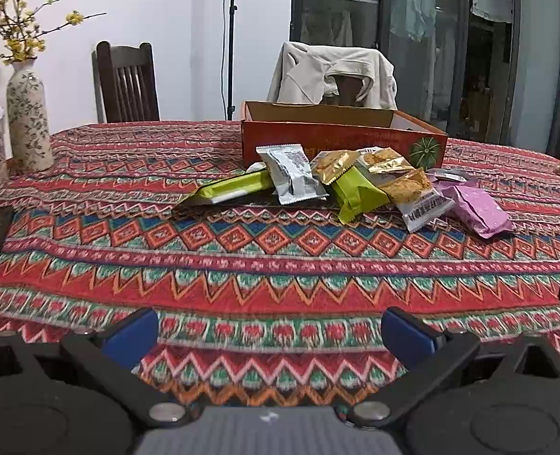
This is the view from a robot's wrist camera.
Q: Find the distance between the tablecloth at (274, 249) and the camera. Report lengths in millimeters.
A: 308mm
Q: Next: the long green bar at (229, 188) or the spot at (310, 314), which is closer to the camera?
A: The spot at (310, 314)
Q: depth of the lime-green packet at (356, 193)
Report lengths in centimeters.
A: 36cm
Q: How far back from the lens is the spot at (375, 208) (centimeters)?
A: 40cm
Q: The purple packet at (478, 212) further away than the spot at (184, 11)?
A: No
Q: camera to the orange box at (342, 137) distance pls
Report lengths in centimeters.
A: 49cm
